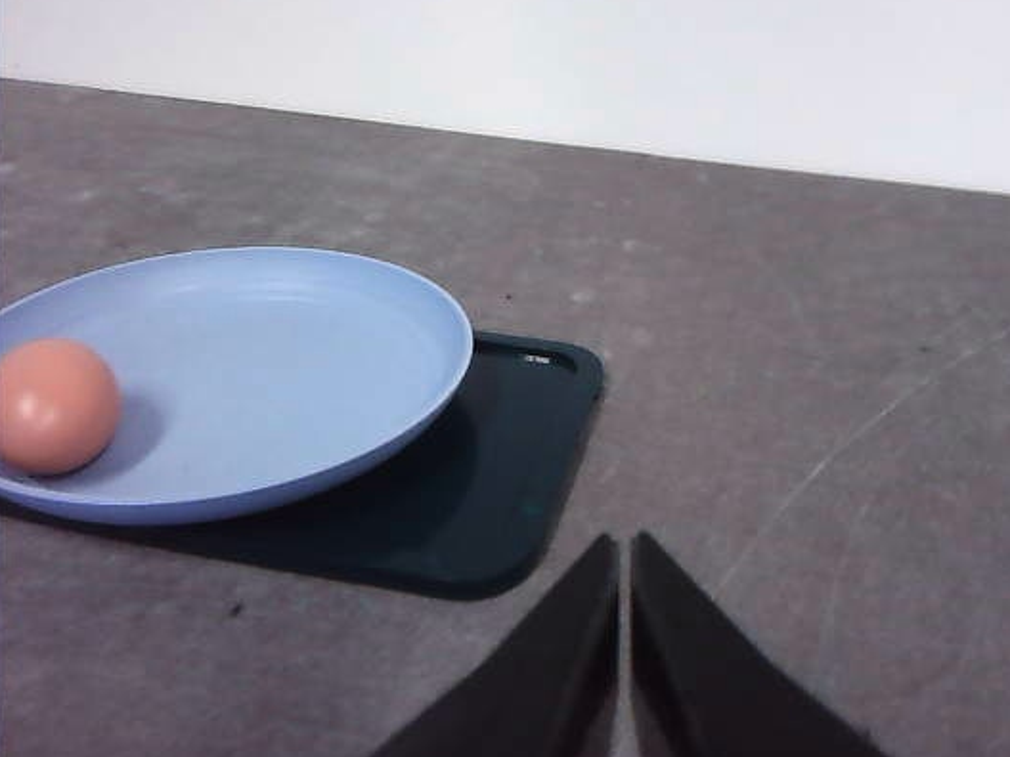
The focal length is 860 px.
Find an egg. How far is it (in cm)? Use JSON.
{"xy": [54, 387], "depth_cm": 29.9}
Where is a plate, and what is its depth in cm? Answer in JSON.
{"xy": [274, 371], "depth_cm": 37.8}
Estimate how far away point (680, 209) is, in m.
0.624
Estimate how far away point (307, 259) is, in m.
0.435
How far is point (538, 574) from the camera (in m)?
0.301
